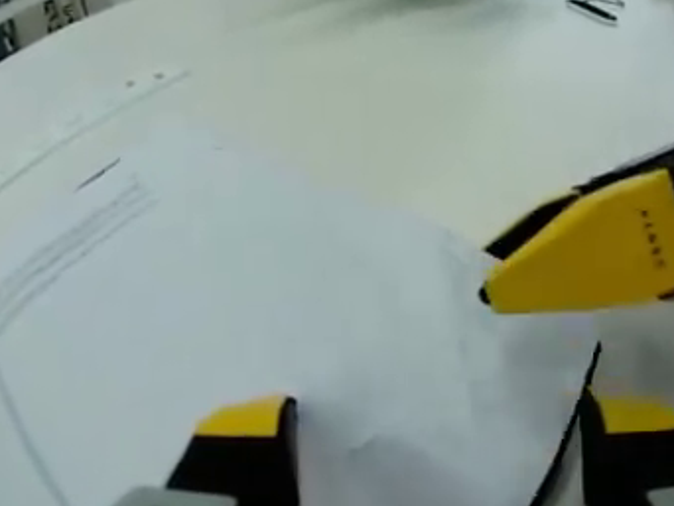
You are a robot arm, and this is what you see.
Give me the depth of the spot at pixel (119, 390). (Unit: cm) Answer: 15.1cm
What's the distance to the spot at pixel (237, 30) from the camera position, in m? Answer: 0.476m
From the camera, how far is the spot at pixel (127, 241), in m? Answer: 0.210m
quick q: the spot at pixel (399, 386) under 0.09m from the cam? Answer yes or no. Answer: no
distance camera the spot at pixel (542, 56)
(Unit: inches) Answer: 15.5in
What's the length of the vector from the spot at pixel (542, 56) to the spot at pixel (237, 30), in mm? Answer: 384mm
